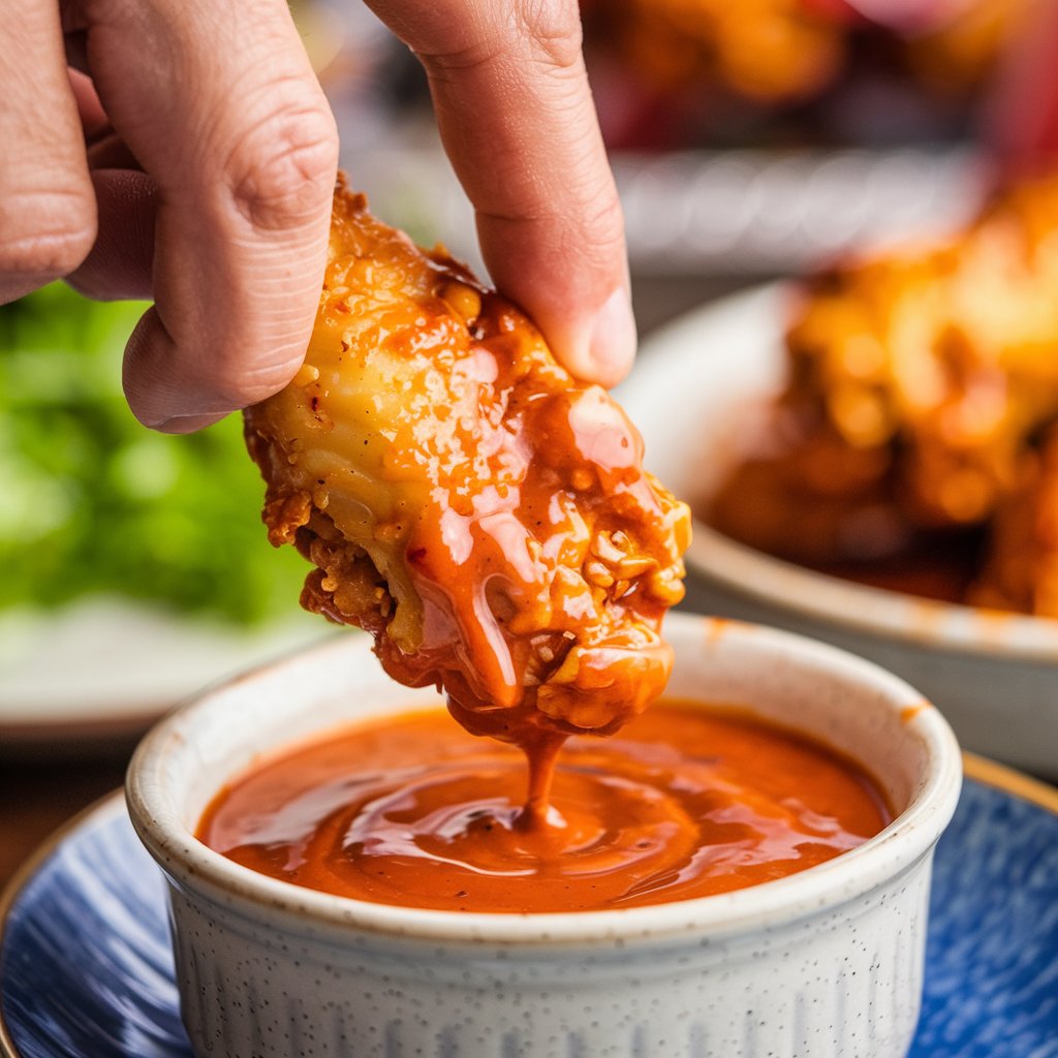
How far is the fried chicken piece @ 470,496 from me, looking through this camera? about 11.1 inches
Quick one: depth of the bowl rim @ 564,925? about 10.3 inches
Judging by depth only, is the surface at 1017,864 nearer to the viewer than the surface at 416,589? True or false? false
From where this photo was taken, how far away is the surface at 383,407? about 11.0 inches
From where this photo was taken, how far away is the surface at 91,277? about 12.3 inches
